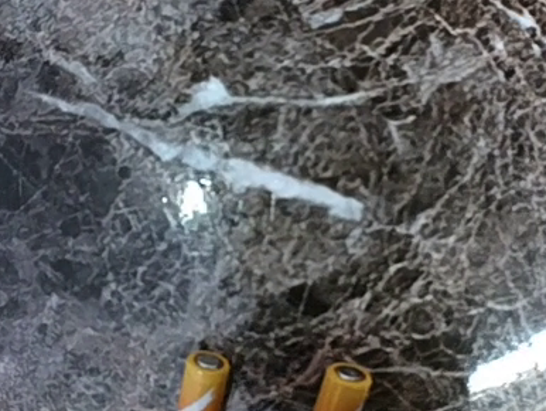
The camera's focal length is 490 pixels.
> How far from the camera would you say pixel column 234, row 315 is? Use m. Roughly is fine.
0.11 metres
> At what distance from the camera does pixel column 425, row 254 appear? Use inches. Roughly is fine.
4 inches
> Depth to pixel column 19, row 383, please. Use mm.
128 millimetres
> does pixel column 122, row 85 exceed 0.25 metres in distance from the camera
No
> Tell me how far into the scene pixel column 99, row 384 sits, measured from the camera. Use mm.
122 millimetres
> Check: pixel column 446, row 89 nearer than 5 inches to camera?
Yes
